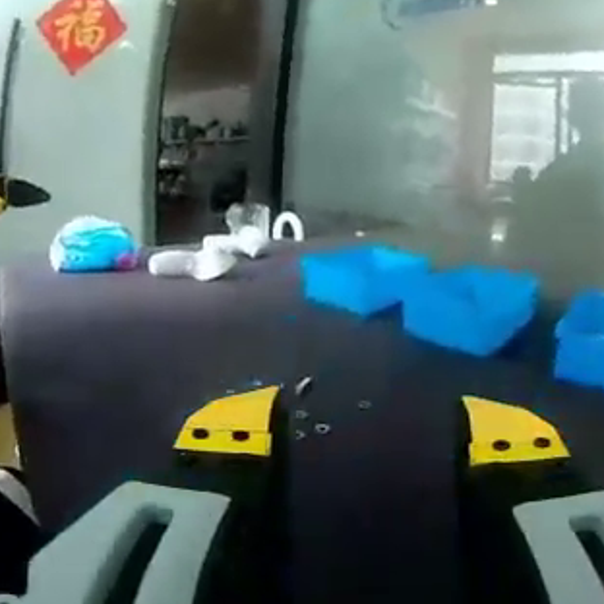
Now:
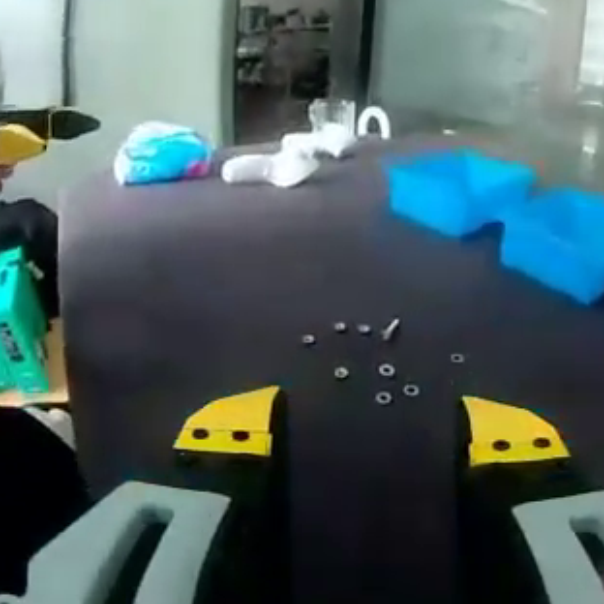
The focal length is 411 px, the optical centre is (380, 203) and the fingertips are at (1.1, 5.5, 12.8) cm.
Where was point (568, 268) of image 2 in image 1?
[465, 328]
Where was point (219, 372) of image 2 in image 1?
[157, 431]
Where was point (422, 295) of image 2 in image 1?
[332, 359]
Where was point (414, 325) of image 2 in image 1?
[324, 382]
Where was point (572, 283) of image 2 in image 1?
[468, 342]
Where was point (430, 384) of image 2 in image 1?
[340, 423]
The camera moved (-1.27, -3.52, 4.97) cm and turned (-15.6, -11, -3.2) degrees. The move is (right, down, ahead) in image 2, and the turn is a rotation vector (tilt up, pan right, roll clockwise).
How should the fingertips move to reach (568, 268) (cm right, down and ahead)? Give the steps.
Same point in image 1: (465, 328)
Lens distortion: large, but it mostly cancels out here
With the camera's turn undone = (465, 328) rotated by (15.6, 11, 3.2) degrees = (542, 223)
Parallax in y = 223 - 268 = -45 px
Pixels from centre = 223 - 203 = 20 px
Depth = (focal length × move down - pixels from centre × move ahead) / parallax = (411 × (-3.52) - 20 × 4.97) / (-45) = (-1446.72 - 99.4) / (-45) = -1546.12 / (-45) = 34.4 cm
Right of the camera ≈ 17.1 cm
Down from the camera ≈ 5.9 cm
From the fingertips = (right, down, depth) - fingertips = (17.1, 5.9, 34.4) - (1.1, 5.5, 12.8) = (16.0, 0.4, 21.6) cm
Between the fingers? no
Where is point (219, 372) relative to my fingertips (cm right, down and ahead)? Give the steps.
Same point in image 1: (157, 431)
Lens distortion: too large to triangulate
Depth by eye ≈ 23.4 cm
Right of the camera ≈ -10.4 cm
Down from the camera ≈ 10.9 cm
From the fingertips = (right, down, depth) - fingertips = (-10.4, 10.9, 23.4) - (1.1, 5.5, 12.8) = (-11.5, 5.4, 10.6) cm
Between the fingers? no
